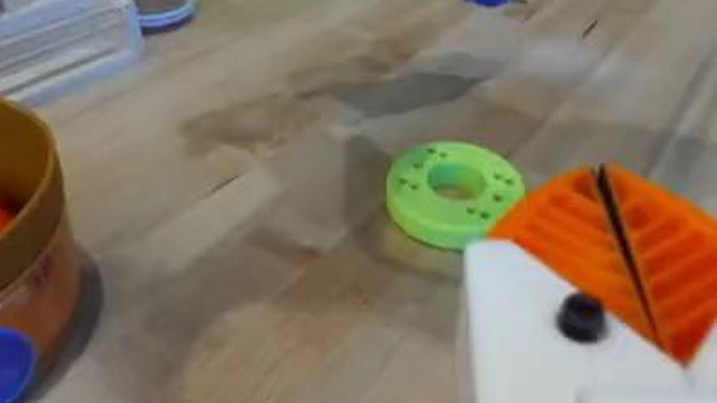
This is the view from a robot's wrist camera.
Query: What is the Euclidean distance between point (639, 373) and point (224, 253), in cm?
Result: I get 31.5 centimetres.
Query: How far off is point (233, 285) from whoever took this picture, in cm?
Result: 37.5 centimetres or so.
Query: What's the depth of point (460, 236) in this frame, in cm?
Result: Around 38.9 centimetres.
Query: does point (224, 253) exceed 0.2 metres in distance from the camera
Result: Yep.
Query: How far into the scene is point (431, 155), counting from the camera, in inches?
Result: Looks like 17.2 inches.
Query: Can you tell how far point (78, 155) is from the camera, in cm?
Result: 45.8 centimetres from the camera.
